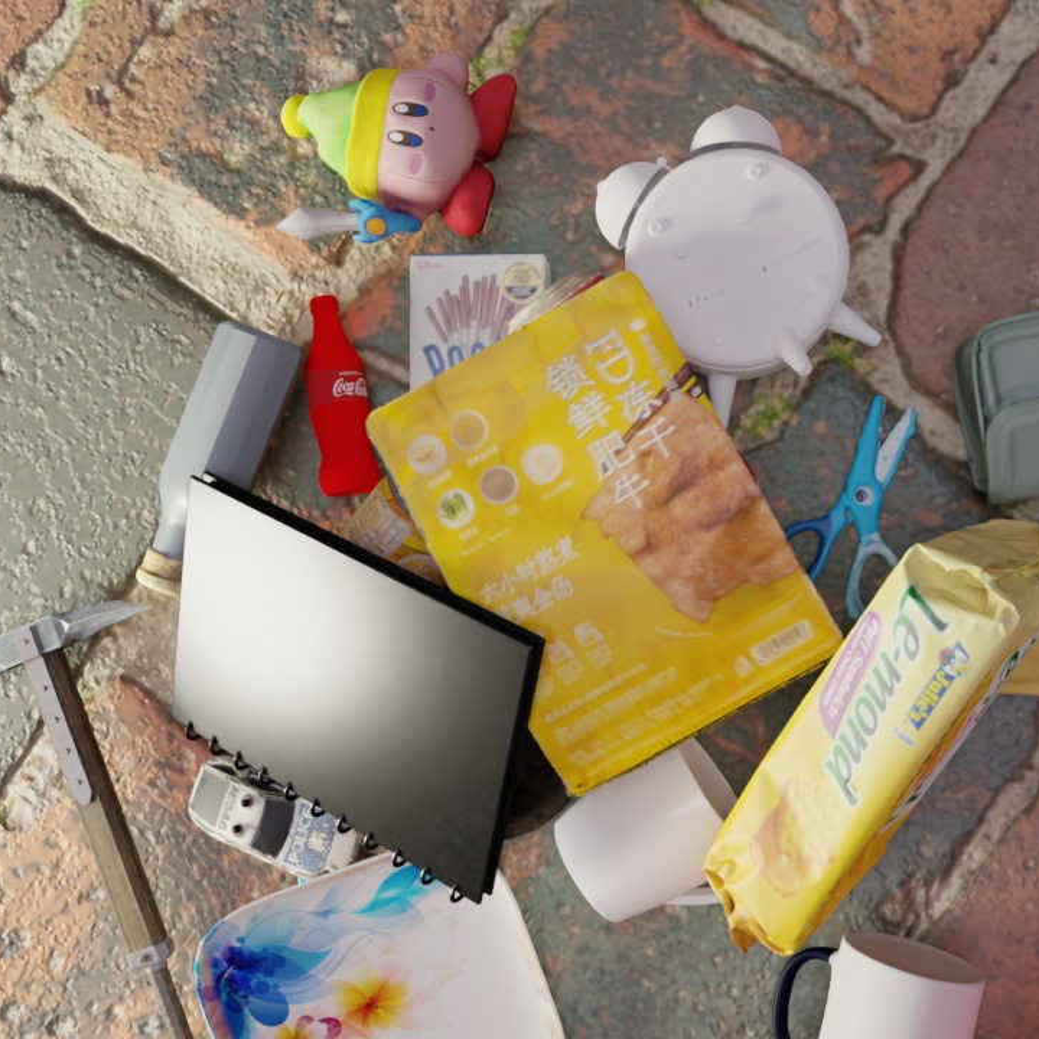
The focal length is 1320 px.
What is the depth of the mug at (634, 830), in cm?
75.1
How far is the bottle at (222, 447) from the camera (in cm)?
77.8
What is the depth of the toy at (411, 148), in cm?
78.2
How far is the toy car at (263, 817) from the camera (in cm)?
77.5
